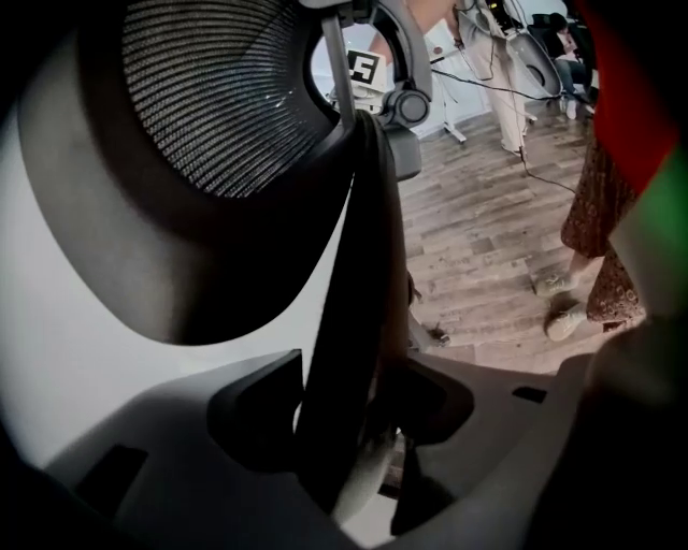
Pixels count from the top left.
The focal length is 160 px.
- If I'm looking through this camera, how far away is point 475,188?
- ~3.2 feet
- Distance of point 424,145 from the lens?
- ~5.1 feet
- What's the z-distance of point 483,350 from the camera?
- ~2.1 feet
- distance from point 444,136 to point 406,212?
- ~4.1 feet
